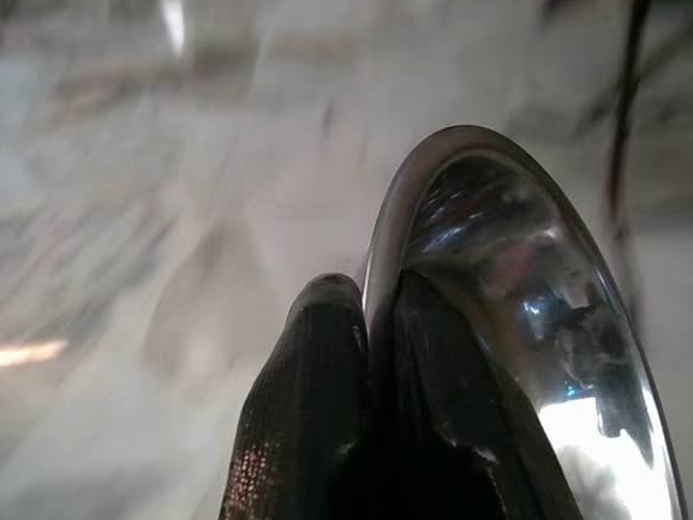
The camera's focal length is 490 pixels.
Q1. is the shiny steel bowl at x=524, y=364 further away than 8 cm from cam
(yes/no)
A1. Yes.

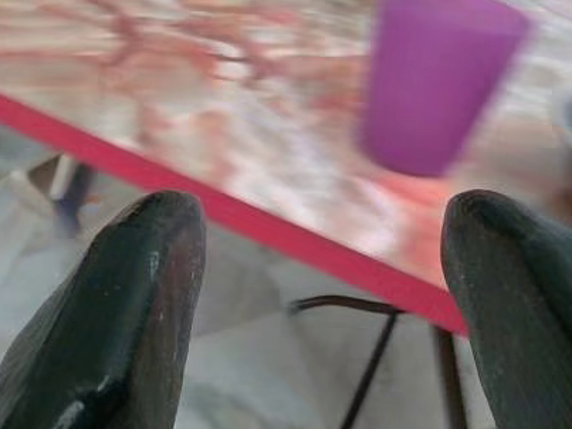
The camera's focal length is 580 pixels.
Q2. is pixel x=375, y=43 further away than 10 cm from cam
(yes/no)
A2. Yes.

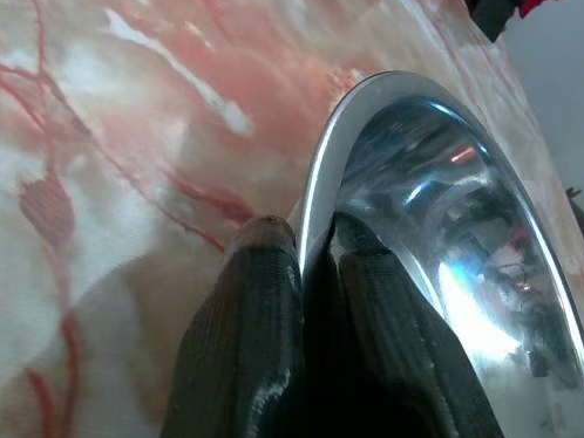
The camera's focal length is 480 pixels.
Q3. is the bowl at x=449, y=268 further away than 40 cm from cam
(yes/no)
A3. No.

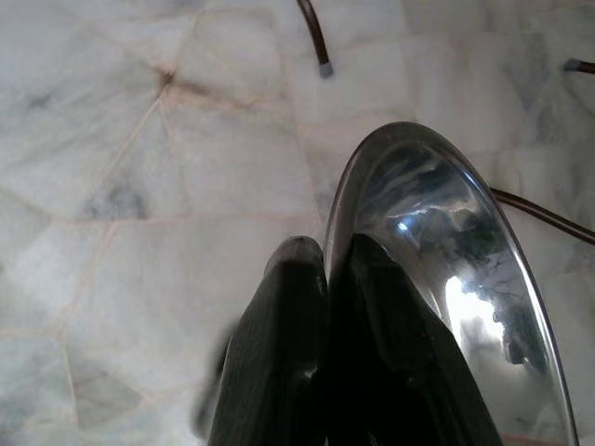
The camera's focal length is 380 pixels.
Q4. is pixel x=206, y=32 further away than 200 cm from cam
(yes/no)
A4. No.

